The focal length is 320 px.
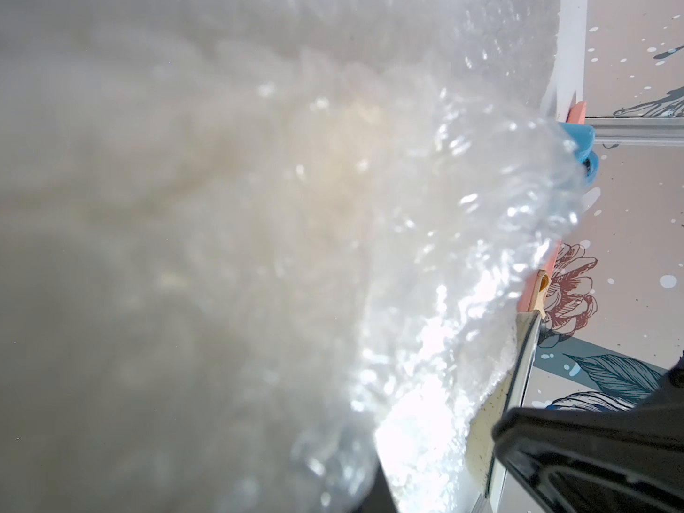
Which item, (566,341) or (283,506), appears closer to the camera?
(283,506)

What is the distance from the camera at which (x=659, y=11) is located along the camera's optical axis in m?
0.422

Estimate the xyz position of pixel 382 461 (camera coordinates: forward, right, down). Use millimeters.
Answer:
(128, 16, 75)

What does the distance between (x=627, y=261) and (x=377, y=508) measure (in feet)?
2.737

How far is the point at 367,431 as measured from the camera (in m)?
0.083

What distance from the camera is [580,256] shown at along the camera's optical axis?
70.6 cm

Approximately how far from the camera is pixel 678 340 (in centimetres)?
60.3

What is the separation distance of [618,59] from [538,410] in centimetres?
67.4

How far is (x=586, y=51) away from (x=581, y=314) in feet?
1.589

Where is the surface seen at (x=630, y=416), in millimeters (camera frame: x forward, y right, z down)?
(97, 86, 45)

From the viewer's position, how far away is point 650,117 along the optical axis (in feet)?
2.097

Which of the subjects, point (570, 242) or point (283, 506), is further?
point (570, 242)

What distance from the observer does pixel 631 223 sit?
660 millimetres

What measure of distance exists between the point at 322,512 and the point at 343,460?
0.042 feet

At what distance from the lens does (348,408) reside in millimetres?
86

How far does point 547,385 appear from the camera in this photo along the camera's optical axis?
28.34 inches

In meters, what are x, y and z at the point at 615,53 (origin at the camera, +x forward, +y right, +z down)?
(0.509, 0.447, -0.312)

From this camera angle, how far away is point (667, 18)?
430 mm

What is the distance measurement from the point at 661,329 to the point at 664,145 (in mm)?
346

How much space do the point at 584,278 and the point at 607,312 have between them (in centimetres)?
7.4
